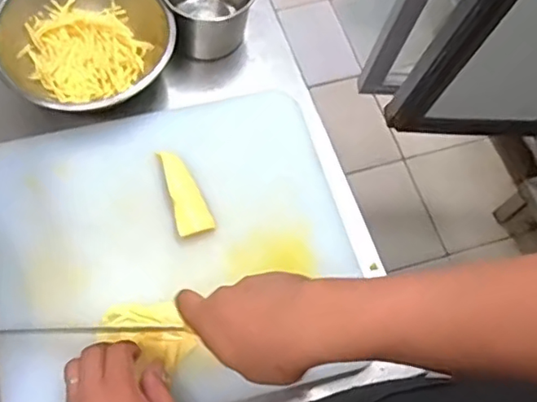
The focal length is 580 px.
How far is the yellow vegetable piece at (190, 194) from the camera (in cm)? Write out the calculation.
Edges: (167, 151), (189, 237)
Real size ≈ 9.9 cm
Size in pixels = √((189 − 167)² + (237 − 151)²) = 89 px
Depth = focal length × real size / size in pixels = 580 × 9.9 / 89 = 64.5 cm
